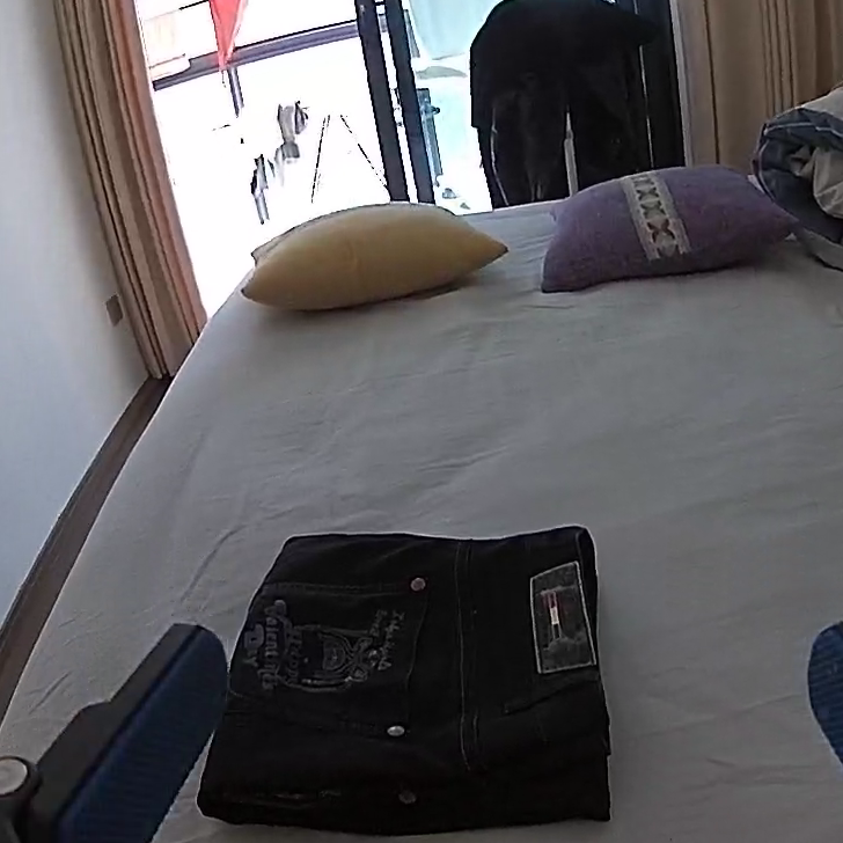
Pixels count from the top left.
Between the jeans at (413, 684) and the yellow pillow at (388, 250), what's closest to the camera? jeans
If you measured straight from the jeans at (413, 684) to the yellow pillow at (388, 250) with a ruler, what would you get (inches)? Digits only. 32.3
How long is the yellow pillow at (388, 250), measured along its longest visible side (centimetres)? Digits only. 39.2
